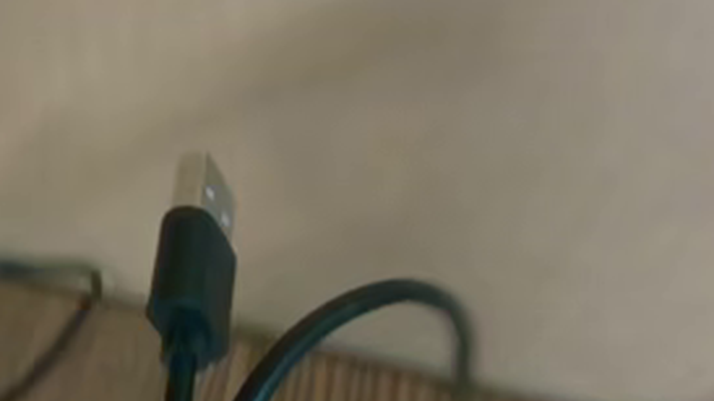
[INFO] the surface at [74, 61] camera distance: 19 cm
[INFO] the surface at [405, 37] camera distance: 18 cm
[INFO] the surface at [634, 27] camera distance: 17 cm
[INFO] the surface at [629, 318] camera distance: 25 cm
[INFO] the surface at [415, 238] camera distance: 23 cm
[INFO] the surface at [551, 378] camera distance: 28 cm
